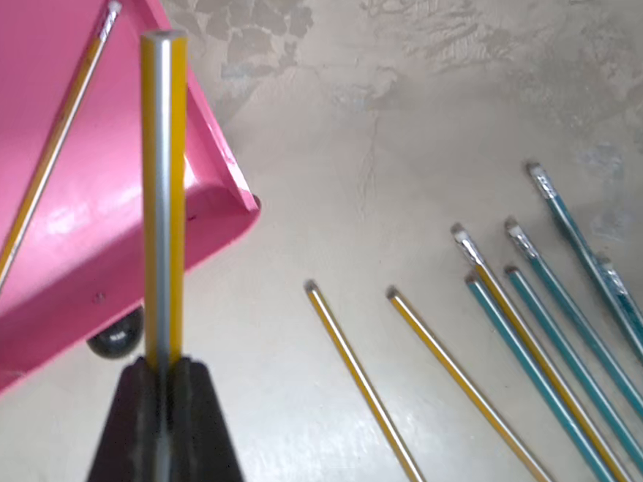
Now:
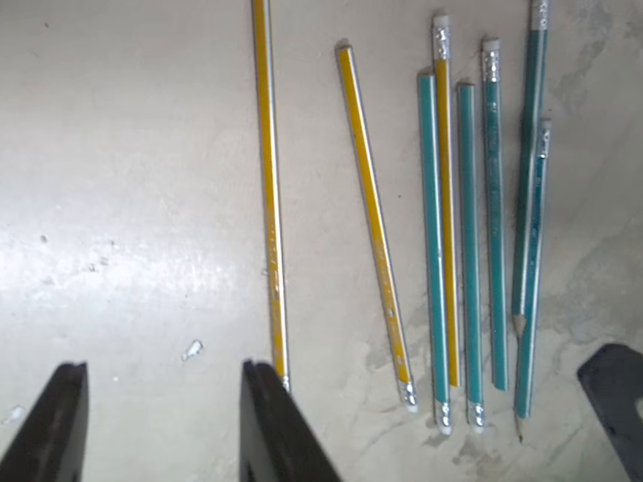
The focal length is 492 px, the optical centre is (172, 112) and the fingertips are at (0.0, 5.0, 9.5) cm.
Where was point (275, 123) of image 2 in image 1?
[365, 375]
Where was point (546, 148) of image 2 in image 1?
[619, 285]
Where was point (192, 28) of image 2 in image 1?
[275, 337]
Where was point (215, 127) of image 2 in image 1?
[323, 400]
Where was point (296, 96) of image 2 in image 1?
[374, 347]
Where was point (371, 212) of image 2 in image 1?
[484, 410]
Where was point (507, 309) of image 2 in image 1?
out of view
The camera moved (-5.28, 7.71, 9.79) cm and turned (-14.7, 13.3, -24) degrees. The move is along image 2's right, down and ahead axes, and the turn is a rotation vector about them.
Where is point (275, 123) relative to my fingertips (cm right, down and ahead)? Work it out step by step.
In image 1: (365, 375)
Lens distortion: small, but non-square pixels can throw off triangulation
Estimated depth: about 21.5 cm
Right of the camera = (x - centre x) * depth / focal length = (275 - 172) * 21.5 / 492 = 4.5 cm
Down from the camera = (y - centre y) * depth / focal length = (123 - 112) * 21.5 / 492 = 0.5 cm
Offset = (right, down, depth) - fingertips = (4.5, 0.5, 21.5) - (0.0, 5.0, 9.5) = (4.5, -4.5, 12.0) cm
Would the fingertips close on that exact spot? no
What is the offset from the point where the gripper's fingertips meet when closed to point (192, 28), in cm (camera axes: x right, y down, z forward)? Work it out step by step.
In image 1: (275, 337)
Lens distortion: small, but non-square pixels can throw off triangulation
Estimated depth: about 19.9 cm
Right of the camera: about 0.8 cm
Down from the camera: about -3.2 cm
Offset = (right, down, depth) - fingertips = (0.8, -3.2, 19.9) - (0.0, 5.0, 9.5) = (0.8, -8.2, 10.4) cm
Would the fingertips close on that exact spot? no
